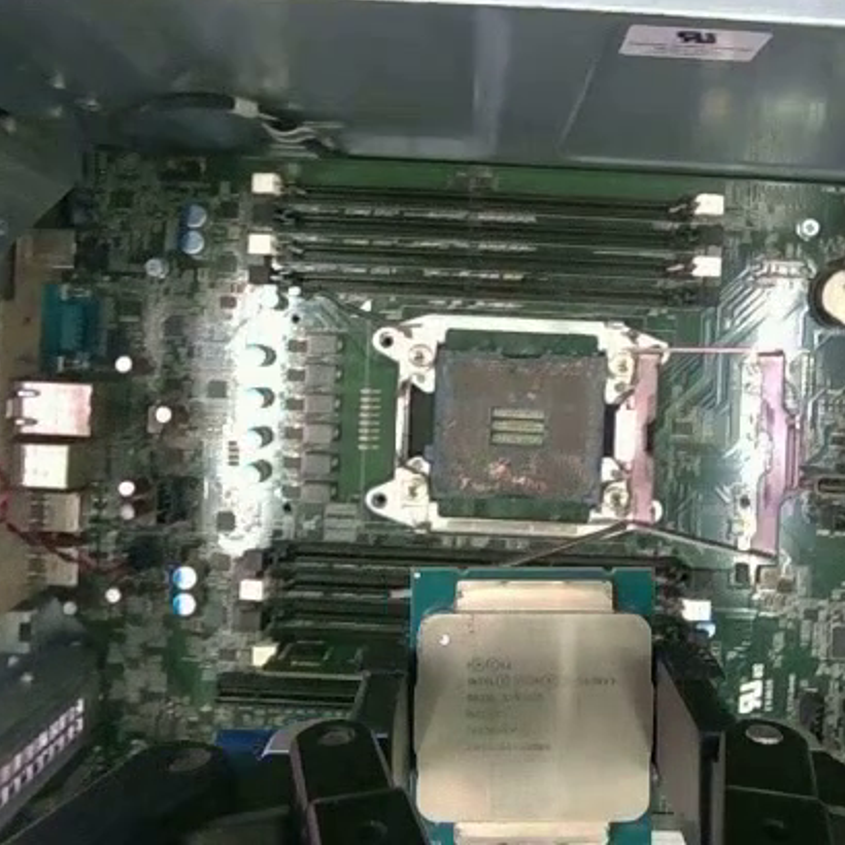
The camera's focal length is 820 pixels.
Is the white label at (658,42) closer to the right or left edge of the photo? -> right
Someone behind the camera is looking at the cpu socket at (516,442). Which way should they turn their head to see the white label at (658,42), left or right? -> right
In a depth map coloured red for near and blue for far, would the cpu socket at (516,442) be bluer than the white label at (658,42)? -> yes
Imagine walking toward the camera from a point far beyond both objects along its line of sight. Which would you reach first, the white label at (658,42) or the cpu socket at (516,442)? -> the cpu socket
